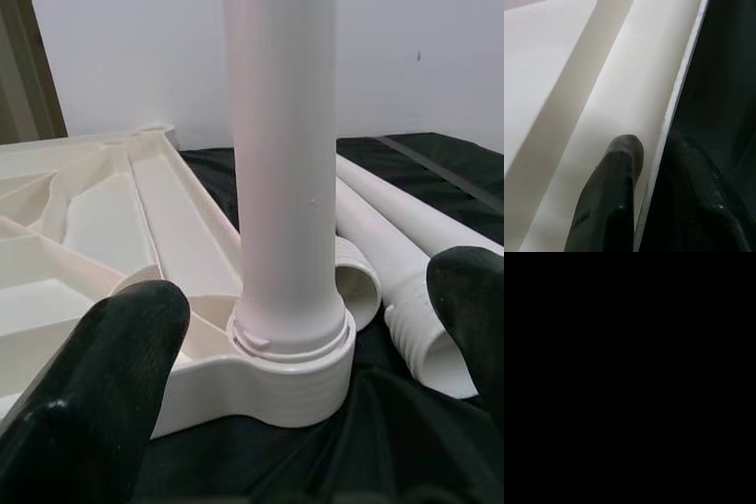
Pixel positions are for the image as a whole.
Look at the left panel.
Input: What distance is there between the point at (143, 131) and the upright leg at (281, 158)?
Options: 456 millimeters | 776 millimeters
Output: 456 millimeters
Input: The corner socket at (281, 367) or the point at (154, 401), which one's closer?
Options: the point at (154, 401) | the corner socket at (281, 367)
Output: the point at (154, 401)
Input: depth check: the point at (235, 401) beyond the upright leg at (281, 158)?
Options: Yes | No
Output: Yes
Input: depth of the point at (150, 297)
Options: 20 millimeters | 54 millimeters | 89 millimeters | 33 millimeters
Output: 89 millimeters
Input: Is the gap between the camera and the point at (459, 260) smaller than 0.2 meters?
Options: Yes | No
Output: Yes
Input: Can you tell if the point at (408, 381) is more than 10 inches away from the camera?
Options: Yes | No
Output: No
